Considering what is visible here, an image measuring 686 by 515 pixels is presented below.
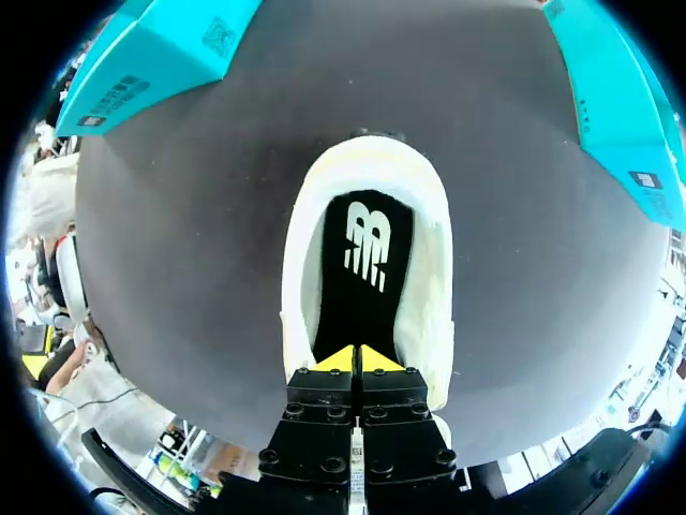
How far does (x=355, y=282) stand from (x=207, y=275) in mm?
171

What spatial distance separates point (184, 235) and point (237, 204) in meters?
0.08

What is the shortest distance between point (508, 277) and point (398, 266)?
0.434ft

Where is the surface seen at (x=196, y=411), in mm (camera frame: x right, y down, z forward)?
(-332, 303, 298)

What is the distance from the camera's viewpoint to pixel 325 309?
0.15 meters

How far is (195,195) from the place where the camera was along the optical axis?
0.594ft

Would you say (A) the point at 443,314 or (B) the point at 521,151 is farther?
(B) the point at 521,151

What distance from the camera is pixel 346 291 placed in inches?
5.77

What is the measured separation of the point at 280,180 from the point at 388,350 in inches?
6.29

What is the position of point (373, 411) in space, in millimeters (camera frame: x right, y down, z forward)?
(5, 51, 66)

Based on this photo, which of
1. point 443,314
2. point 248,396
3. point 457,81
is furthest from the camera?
point 248,396

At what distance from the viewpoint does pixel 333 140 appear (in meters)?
0.17

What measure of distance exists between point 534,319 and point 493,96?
0.25m

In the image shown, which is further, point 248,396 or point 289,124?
point 248,396

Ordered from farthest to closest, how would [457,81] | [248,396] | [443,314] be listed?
[248,396]
[457,81]
[443,314]

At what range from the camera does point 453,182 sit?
0.17 meters

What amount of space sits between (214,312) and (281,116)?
217mm

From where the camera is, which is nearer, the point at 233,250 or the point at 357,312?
the point at 357,312

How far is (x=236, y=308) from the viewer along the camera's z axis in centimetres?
21.3

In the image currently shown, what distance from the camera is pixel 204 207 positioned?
184mm

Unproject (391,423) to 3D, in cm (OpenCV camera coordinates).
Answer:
(1.1, 5.3, 6.1)

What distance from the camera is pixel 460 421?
0.25m

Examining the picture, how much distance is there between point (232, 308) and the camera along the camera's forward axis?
0.21m
